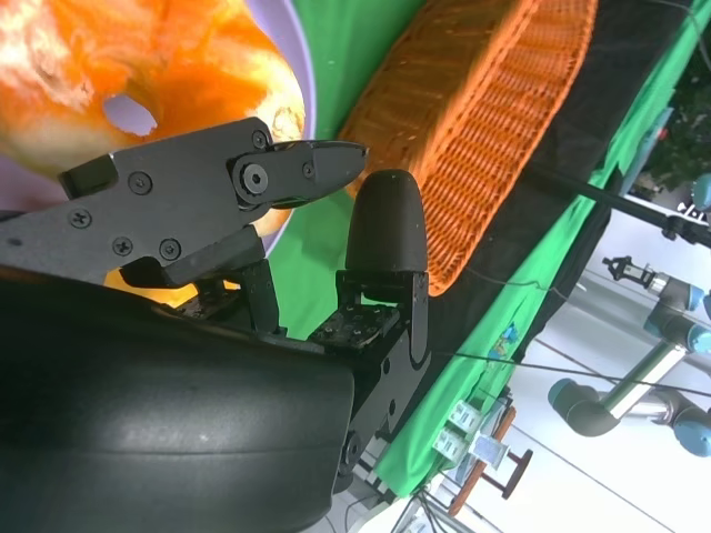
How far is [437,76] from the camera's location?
0.892ft

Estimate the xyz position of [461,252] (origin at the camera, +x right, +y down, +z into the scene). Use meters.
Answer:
(0.092, -0.012, 0.396)

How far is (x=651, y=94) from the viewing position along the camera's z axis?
2.953 ft

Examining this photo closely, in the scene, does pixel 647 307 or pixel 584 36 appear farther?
pixel 647 307

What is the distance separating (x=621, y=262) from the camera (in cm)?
133.0

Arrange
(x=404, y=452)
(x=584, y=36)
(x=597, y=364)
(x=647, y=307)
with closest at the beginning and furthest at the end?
(x=584, y=36) < (x=404, y=452) < (x=647, y=307) < (x=597, y=364)

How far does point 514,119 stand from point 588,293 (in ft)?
4.282

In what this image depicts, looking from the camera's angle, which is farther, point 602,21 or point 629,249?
point 629,249

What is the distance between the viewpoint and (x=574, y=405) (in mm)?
1302

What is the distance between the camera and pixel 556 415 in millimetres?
1710

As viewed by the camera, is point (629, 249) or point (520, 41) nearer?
point (520, 41)

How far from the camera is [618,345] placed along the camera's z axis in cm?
160.6

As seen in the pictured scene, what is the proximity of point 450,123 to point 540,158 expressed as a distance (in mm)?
674

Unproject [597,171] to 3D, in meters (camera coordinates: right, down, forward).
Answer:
(0.462, -0.183, 0.837)

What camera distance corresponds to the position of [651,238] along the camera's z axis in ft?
5.591

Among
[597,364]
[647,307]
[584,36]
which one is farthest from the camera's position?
[597,364]

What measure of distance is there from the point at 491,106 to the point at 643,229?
1645mm

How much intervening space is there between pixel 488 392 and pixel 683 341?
0.592m

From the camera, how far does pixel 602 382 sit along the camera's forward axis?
166.6 centimetres

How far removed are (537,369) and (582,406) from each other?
490mm

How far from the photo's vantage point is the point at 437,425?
2.591 ft

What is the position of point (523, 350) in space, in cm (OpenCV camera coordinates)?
(48.2, 25.2, 127.4)

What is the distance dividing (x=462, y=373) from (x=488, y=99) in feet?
1.751
